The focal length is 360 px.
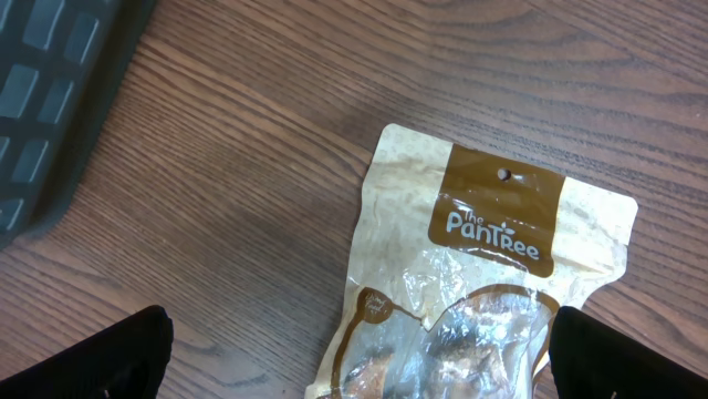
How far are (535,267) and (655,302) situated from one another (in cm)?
8.8

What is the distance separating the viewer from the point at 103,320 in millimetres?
252

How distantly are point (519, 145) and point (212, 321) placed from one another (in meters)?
0.23

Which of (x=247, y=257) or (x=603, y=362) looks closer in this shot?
(x=603, y=362)

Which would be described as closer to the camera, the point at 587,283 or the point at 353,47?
the point at 587,283

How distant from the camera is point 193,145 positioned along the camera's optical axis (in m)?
0.24

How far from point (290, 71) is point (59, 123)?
13.9 centimetres

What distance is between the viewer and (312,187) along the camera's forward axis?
0.763 ft

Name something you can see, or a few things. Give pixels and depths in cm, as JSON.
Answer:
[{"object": "tan PanTree snack bag", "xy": [486, 276], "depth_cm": 19.6}]

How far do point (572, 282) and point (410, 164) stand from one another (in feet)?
0.36

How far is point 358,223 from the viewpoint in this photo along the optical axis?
22.4cm

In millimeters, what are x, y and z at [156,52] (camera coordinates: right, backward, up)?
(-134, -241, 100)

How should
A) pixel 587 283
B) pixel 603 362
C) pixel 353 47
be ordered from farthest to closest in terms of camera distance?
pixel 353 47
pixel 587 283
pixel 603 362

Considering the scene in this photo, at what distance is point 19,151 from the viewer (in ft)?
0.64

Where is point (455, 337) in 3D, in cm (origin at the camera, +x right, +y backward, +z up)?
(5.6, -20.2, -7.7)

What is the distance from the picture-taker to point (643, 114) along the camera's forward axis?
0.21m

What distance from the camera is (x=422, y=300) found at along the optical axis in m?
0.20

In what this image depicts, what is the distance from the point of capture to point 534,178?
0.704ft
